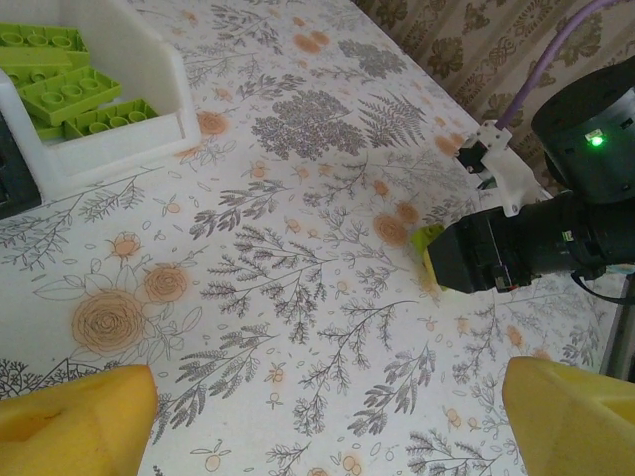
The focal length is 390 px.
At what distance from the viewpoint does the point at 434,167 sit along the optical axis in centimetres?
49.7

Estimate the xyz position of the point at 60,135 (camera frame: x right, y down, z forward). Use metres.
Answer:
(-0.189, -0.075, 0.285)

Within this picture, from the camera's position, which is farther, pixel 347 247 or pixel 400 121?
pixel 400 121

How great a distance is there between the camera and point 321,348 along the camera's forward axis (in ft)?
0.944

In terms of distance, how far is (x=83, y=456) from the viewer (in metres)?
0.068

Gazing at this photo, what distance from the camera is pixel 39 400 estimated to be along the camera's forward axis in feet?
0.241

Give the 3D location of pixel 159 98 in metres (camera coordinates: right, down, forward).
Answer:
(-0.122, -0.108, 0.301)

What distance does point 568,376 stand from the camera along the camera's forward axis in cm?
7.8

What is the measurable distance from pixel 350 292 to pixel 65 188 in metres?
0.217

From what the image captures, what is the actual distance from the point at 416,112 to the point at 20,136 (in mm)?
477

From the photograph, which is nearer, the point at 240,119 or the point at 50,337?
the point at 50,337

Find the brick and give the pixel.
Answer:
(428,241)

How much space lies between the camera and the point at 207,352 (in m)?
0.252

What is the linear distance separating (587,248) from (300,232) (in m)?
0.215

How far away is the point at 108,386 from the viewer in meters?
0.078

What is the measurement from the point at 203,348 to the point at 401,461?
15.6 centimetres

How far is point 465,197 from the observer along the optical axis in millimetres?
487

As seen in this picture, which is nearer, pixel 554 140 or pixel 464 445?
pixel 554 140
